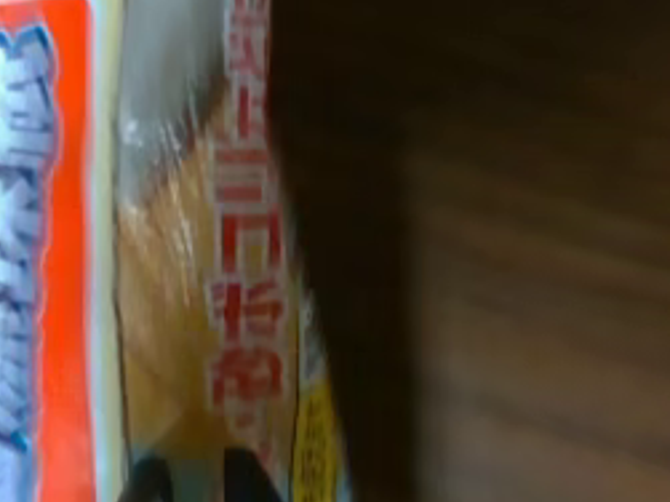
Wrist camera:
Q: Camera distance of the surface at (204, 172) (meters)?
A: 0.107 m
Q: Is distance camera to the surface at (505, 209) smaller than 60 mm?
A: Nope
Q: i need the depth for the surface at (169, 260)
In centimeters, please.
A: 10.6 cm
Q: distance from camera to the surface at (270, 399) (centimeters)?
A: 10.9 cm
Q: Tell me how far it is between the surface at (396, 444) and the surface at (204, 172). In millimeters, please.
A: 69 mm
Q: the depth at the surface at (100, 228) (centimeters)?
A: 10.9 cm
